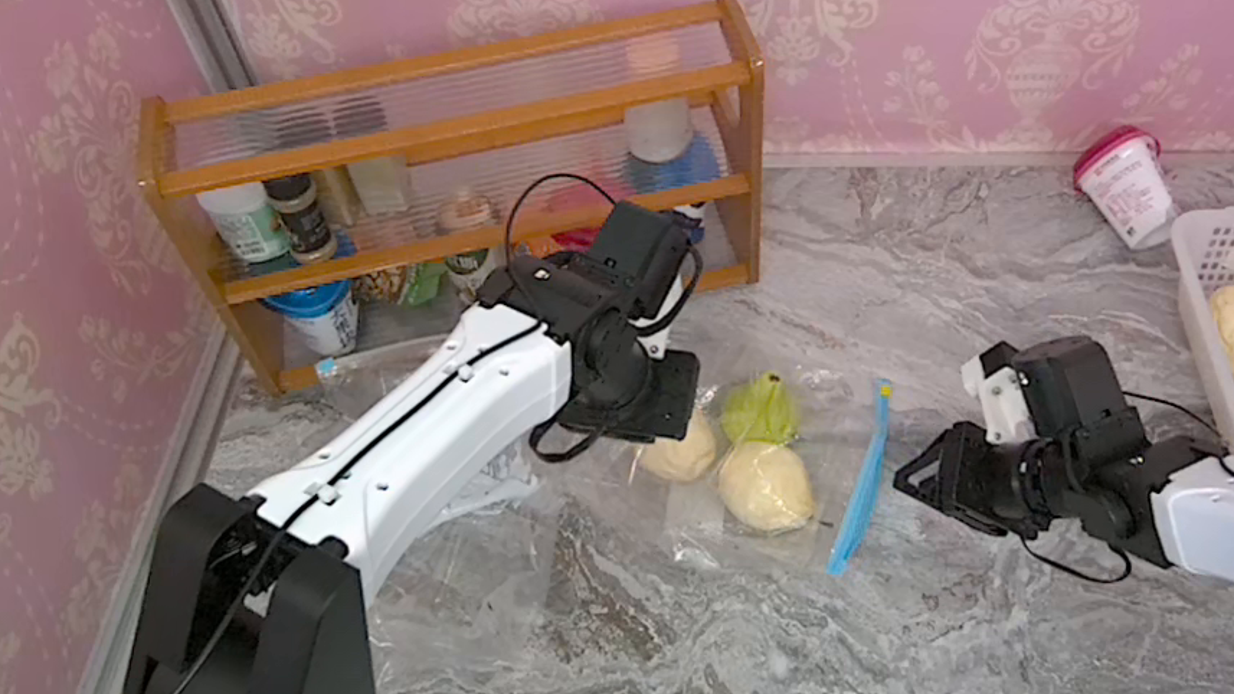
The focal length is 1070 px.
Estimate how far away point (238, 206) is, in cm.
89.2
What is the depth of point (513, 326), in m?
0.589
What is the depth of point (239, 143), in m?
0.864
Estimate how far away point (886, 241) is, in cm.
116.2
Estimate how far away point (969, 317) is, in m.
1.093
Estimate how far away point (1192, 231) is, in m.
1.041
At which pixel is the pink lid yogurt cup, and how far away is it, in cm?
(1119, 167), 113.5 cm
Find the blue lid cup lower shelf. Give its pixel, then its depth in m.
(324, 317), 0.977 m
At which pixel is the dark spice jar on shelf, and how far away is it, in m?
(294, 195), 0.887 m
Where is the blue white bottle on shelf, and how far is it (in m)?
(665, 153), 1.020 m
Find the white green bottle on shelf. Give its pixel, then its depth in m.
(244, 219), 0.904 m
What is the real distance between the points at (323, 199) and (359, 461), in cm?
48.0
